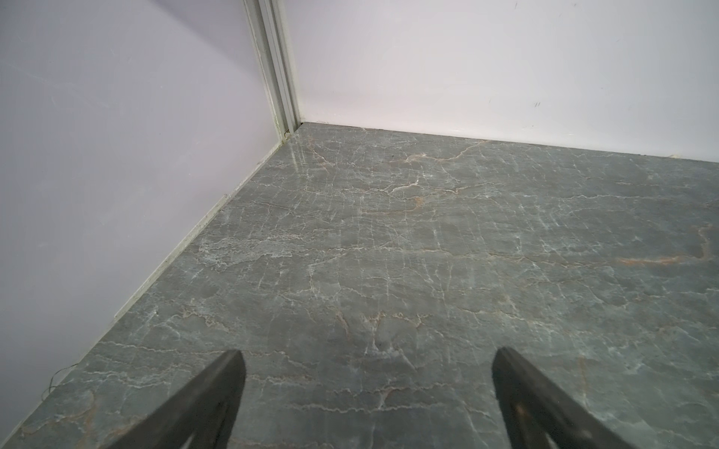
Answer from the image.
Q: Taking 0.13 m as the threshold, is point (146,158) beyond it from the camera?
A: Yes
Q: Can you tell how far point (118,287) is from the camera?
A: About 0.250 m
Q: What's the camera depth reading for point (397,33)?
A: About 0.355 m
